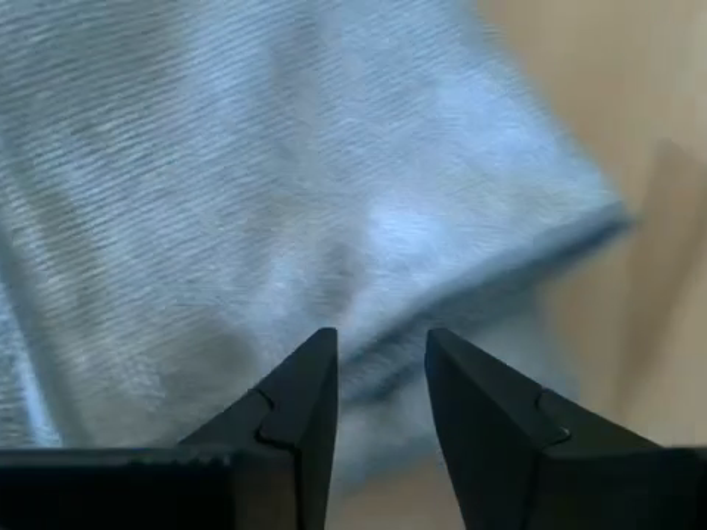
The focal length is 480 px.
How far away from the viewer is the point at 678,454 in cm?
3.8

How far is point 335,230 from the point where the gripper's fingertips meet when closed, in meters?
0.032

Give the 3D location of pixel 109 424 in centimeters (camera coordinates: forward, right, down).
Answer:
(10.5, -5.4, 3.6)

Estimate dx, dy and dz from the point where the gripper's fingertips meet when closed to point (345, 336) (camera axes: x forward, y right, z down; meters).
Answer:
(0.003, -0.010, -0.003)

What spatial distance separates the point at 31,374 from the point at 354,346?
0.074 metres

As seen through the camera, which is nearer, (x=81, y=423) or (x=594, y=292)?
(x=81, y=423)

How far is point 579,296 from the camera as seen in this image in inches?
6.22

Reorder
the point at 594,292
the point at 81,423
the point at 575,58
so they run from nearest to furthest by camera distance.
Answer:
1. the point at 81,423
2. the point at 594,292
3. the point at 575,58

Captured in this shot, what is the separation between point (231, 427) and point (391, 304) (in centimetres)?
5.9

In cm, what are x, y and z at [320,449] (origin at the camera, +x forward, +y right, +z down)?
(7.5, -0.5, 2.9)

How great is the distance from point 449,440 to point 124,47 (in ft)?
0.382

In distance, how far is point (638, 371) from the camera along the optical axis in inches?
6.14

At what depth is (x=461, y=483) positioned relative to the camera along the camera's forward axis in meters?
0.084

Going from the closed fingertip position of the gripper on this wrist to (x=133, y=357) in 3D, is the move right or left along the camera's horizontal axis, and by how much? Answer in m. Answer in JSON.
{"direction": "left", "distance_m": 0.058}

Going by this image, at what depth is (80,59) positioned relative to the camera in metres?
0.112

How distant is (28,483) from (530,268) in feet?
0.351

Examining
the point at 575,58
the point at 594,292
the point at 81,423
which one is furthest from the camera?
the point at 575,58

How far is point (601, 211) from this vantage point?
11.6 centimetres

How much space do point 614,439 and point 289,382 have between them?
0.152 feet

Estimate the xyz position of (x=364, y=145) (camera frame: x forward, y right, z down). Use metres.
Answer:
(0.122, 0.003, -0.030)

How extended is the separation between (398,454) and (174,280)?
0.075 meters

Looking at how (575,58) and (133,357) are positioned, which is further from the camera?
(575,58)

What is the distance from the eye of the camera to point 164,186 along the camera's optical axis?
11.5 centimetres

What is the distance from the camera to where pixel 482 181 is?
118 millimetres

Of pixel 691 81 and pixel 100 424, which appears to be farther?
pixel 691 81

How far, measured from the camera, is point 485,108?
0.123 meters

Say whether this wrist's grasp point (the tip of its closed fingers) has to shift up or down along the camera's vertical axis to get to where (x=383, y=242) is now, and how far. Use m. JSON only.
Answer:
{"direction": "up", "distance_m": 0.026}
